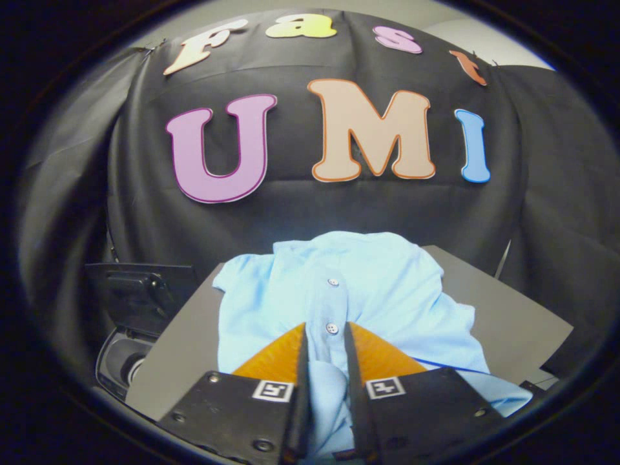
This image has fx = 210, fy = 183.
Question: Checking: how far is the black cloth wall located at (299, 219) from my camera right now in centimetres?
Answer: 51.4 cm.

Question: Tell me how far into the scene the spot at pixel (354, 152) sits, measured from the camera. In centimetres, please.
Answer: 45.9 cm.

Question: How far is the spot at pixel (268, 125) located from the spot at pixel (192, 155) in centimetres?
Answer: 21.3 cm.

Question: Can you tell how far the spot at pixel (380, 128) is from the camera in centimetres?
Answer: 43.6 cm.

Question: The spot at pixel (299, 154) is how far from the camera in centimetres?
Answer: 46.0 cm.

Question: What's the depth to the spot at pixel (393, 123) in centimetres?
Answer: 43.1 cm.

